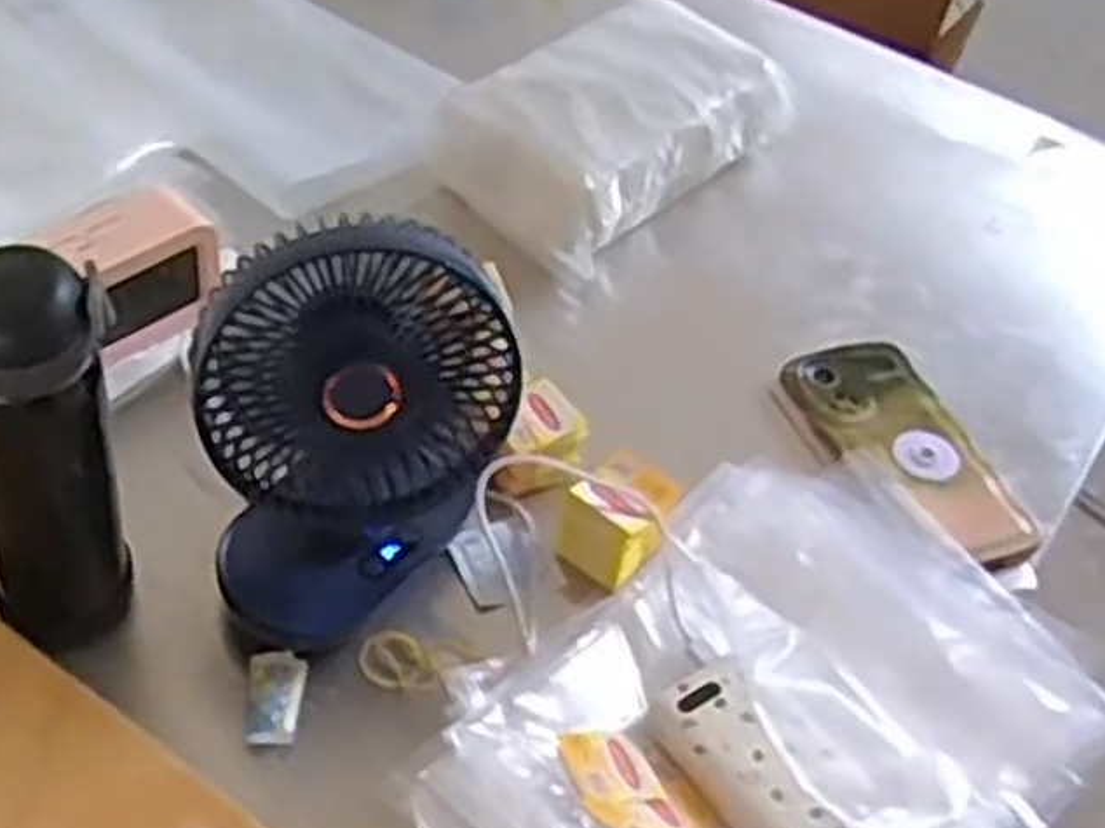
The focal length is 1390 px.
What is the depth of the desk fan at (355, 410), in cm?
66.1
